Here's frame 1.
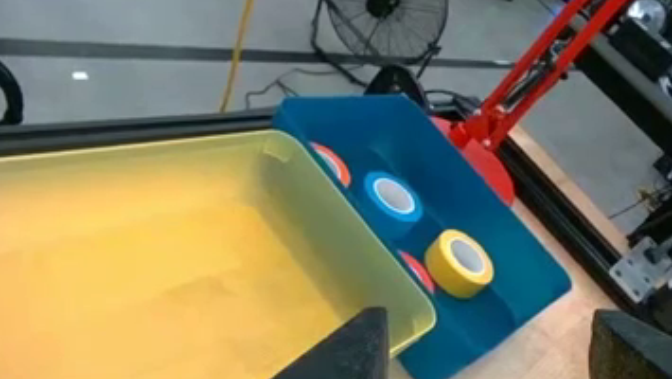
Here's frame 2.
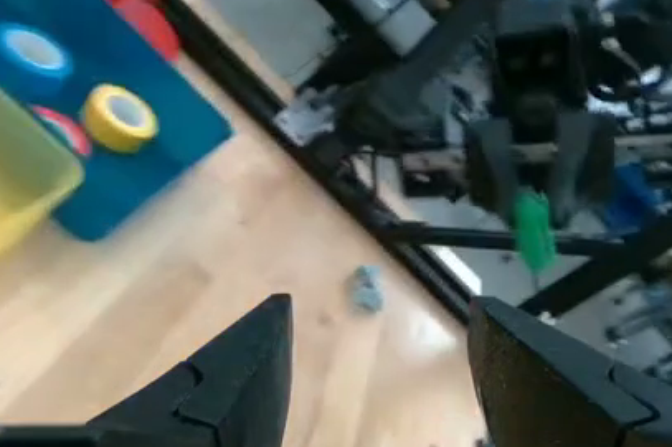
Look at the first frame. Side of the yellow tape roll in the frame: right.
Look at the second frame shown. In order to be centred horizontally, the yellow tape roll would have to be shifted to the right.
